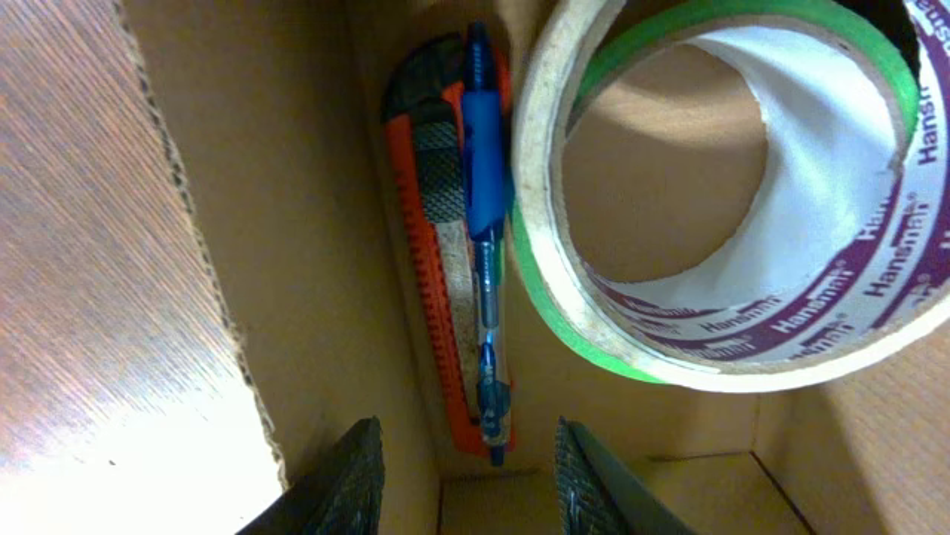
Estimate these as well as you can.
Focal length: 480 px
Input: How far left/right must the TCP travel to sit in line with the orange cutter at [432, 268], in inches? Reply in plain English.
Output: The left/right displacement of the orange cutter at [432, 268] relative to the tool tip is 0.5 in left.
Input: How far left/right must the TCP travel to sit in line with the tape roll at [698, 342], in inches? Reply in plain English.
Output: The left/right displacement of the tape roll at [698, 342] relative to the tool tip is 2.0 in right.
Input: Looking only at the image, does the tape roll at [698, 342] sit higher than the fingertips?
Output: Yes.
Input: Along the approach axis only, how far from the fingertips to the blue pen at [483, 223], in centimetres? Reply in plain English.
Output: In the gripper's forward direction, the gap from the tips to the blue pen at [483, 223] measures 5.8 cm.
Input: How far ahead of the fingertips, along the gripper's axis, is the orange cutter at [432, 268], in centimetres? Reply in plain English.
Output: The axial distance from the jaws to the orange cutter at [432, 268] is 6.6 cm.
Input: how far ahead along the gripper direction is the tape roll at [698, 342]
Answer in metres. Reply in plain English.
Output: The along-axis distance from the fingertips to the tape roll at [698, 342] works out to 0.017 m.
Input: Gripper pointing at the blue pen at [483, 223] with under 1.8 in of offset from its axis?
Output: Yes.
